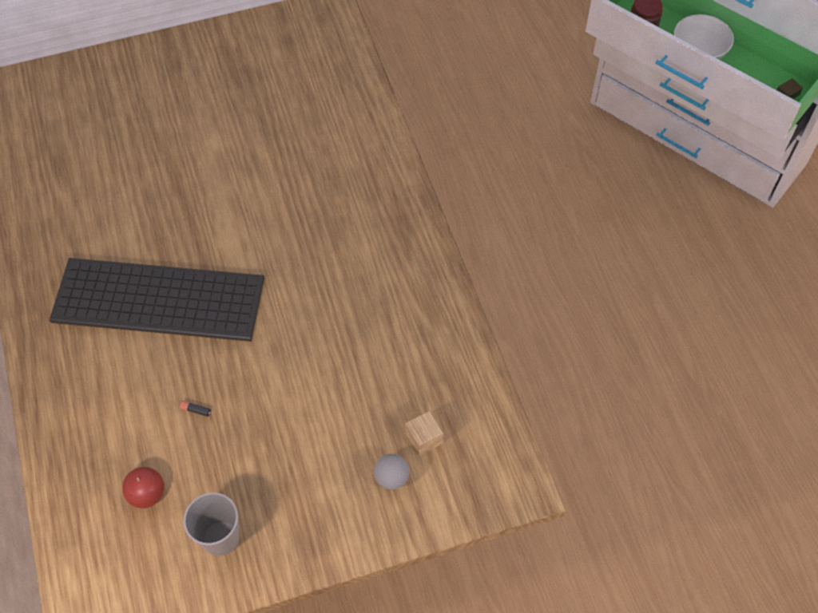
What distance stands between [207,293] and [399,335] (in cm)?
34.8

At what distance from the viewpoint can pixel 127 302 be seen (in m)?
1.88

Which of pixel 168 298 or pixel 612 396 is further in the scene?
pixel 612 396

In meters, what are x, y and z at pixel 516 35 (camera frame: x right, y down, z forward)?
(0.333, -0.840, 3.309)

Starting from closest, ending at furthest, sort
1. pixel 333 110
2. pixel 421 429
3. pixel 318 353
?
pixel 421 429, pixel 318 353, pixel 333 110

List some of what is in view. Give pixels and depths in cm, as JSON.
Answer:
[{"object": "battery", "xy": [195, 409], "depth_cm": 177.9}, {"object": "cup", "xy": [212, 523], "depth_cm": 168.7}]

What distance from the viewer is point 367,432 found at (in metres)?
1.77

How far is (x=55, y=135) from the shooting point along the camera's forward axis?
2.09 metres

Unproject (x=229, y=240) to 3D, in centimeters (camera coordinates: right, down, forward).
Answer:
(-32.9, -12.1, 196.2)

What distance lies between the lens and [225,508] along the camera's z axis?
1.65m

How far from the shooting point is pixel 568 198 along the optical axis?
300.1 centimetres

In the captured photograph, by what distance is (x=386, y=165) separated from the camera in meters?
2.04

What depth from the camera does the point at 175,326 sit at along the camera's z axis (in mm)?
1855

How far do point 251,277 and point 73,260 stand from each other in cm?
32.7

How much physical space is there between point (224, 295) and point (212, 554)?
1.511 ft

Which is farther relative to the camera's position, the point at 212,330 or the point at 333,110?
the point at 333,110

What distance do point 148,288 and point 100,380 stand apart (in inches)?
7.30

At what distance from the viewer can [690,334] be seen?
278.2 centimetres
